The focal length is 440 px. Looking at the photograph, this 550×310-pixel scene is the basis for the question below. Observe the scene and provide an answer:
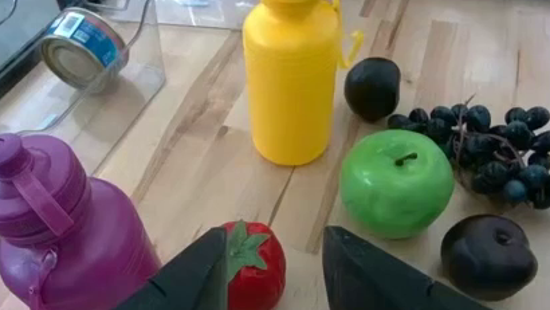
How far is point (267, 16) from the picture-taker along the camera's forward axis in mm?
309

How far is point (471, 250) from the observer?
295 mm

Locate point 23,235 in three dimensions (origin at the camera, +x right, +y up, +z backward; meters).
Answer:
(-0.103, -0.033, -0.168)

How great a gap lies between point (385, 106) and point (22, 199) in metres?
0.333

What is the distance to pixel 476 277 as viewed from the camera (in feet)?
0.951

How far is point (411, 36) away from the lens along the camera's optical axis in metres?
0.532

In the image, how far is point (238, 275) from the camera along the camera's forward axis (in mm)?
270

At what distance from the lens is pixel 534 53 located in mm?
502

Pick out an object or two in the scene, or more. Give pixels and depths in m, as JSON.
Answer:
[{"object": "tomato", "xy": [248, 271], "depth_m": 0.271}]

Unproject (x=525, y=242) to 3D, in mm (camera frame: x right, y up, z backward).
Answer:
(164, -58, -297)

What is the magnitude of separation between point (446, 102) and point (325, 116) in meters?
0.154

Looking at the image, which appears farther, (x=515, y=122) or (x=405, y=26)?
(x=405, y=26)

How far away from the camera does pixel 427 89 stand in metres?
0.469

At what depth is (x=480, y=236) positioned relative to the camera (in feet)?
0.978

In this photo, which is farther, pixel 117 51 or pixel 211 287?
pixel 117 51

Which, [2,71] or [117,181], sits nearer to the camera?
[117,181]

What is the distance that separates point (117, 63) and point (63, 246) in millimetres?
317

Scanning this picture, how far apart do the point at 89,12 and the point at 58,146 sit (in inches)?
12.22
